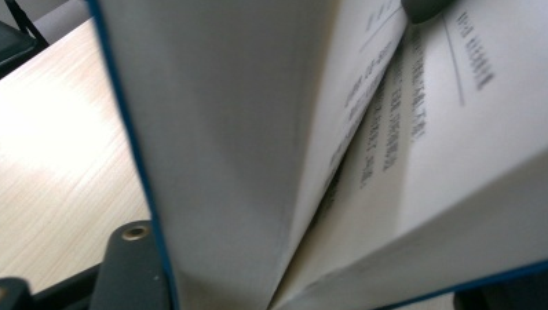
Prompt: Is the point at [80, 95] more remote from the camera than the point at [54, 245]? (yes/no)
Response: yes

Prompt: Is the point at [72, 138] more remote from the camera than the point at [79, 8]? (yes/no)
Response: no

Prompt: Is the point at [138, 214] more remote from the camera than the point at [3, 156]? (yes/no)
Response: no

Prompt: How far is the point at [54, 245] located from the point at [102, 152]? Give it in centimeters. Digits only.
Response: 10.2

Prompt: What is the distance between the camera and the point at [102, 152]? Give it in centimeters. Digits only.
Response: 31.4

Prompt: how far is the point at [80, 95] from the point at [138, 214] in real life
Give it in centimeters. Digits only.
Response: 20.6

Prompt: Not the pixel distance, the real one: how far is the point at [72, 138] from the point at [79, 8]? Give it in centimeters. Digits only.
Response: 163.6

